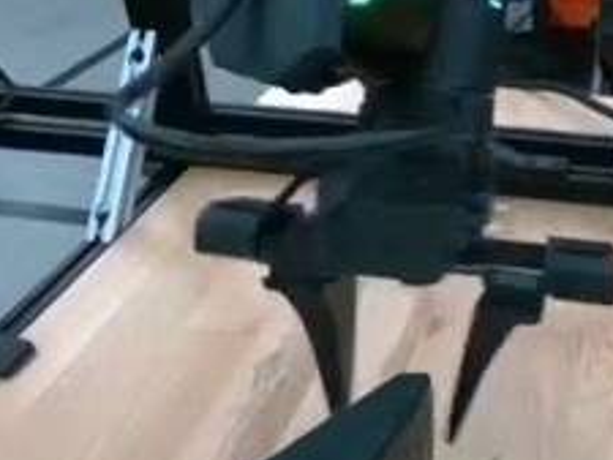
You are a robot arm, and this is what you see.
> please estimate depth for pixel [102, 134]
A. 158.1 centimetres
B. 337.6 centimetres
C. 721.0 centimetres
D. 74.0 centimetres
D
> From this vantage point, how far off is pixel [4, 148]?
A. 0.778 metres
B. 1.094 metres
A
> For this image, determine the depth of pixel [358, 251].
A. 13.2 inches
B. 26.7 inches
A
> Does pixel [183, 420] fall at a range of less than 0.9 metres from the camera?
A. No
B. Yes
B
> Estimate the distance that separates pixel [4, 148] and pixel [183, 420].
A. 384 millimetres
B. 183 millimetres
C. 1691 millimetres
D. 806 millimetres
A
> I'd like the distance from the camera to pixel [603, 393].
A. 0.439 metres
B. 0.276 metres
A
